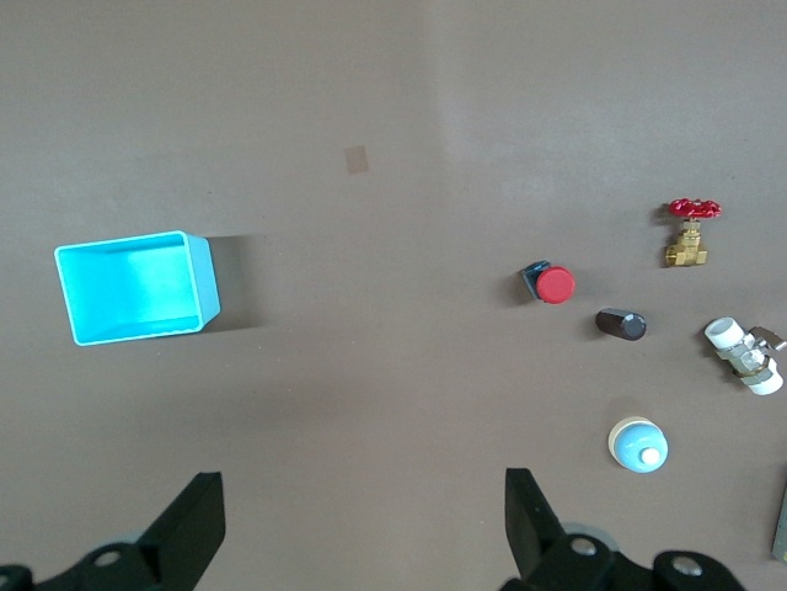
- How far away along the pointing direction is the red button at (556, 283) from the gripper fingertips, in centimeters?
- 32.8 cm.
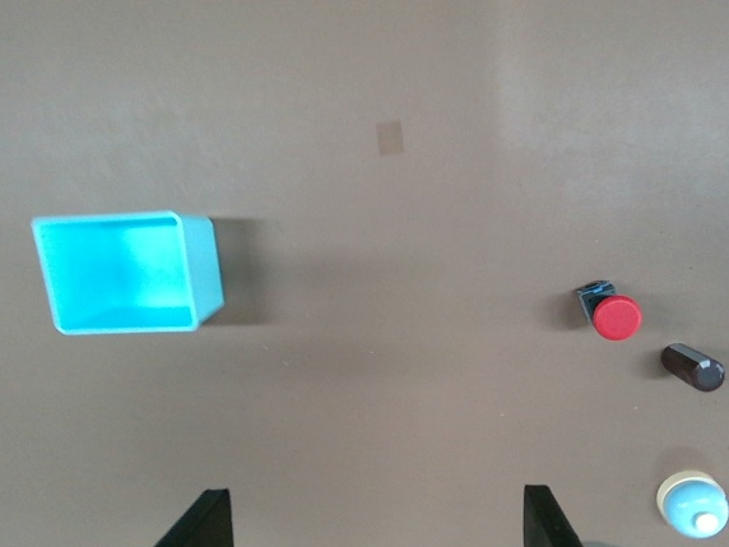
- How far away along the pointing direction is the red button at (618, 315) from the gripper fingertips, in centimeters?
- 24.7 cm.
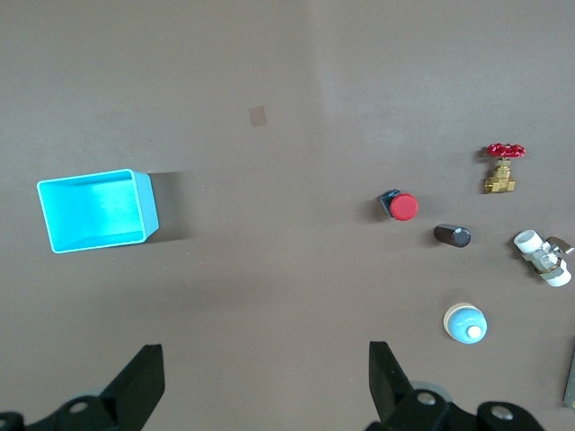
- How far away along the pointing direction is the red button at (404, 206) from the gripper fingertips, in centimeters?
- 32.7 cm.
